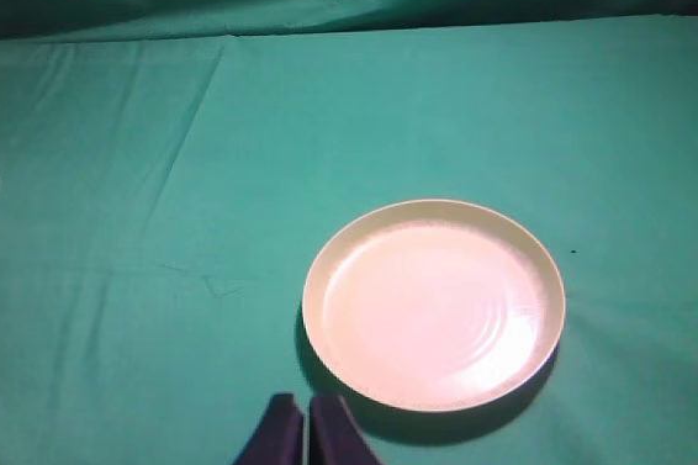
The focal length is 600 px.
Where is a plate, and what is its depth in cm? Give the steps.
Location: (433, 306)
Edges: (302, 305), (565, 305)
Span in pixels = 565 - 302 = 263 px
Real span ≈ 18.6 cm
Depth = focal length × real span / span in pixels = 600 × 18.6 / 263 = 42.4 cm
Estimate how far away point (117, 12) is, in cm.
78.3
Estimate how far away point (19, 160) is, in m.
0.671
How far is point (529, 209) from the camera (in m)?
0.503
